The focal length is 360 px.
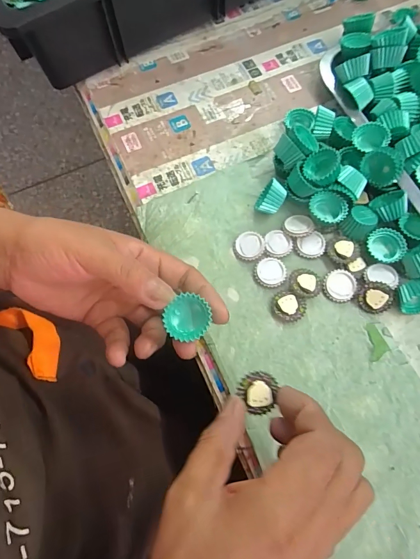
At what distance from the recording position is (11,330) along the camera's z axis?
0.342 metres

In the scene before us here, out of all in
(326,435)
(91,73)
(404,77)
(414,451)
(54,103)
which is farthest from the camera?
(54,103)

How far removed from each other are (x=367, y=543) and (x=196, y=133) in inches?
14.99

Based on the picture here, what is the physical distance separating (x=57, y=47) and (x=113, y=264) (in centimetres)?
25.2

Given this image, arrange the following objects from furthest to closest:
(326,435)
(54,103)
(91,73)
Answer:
(54,103) > (91,73) > (326,435)

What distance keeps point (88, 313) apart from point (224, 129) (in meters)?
0.236

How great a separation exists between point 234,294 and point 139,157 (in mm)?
174

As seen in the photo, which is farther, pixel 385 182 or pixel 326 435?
pixel 385 182

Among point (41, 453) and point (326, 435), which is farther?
point (41, 453)

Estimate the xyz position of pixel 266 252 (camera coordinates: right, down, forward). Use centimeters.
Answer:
(5.1, -2.4, 32.2)

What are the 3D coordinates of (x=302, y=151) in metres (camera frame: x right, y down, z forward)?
(0.083, -0.115, 0.325)

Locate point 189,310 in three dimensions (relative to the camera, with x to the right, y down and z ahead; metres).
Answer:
(-0.014, 0.022, 0.255)

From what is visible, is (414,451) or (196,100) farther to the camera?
(196,100)

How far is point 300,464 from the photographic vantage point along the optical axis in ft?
0.585

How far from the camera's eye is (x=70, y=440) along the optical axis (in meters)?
0.301

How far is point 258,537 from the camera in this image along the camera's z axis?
16.2 cm

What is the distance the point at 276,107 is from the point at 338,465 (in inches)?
13.67

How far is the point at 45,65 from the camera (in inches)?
14.08

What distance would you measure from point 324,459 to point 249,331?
0.134m

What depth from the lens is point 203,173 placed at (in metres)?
0.360

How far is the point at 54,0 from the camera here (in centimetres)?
30.6

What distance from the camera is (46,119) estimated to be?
4.666ft

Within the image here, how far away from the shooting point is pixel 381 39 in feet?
1.135
